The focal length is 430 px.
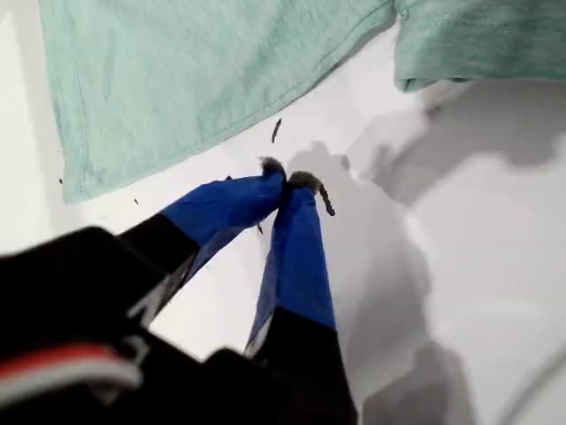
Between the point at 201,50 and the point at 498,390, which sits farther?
the point at 201,50

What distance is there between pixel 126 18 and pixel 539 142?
22.0cm

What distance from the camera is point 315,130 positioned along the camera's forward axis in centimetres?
20.2

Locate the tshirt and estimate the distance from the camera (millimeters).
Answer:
(178, 80), 237 millimeters

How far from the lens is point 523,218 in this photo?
161 mm

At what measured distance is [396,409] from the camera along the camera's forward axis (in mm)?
188

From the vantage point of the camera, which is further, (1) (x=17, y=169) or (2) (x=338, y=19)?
(1) (x=17, y=169)

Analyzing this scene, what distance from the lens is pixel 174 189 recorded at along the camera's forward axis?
0.803ft

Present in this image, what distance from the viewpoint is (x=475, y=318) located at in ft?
0.56

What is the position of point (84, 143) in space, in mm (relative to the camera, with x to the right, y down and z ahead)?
(-124, -44, 276)

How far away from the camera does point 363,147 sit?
0.627 ft

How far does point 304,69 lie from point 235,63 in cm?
3.9

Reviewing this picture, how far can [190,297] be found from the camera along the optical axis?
24.5 centimetres

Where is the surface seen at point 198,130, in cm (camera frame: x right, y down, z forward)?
(-4.4, -4.4, 23.4)

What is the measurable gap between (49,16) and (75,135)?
78 millimetres

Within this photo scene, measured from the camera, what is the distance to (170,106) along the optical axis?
0.792ft

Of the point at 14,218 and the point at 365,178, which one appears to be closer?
the point at 365,178

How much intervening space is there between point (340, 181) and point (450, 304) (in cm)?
6.9
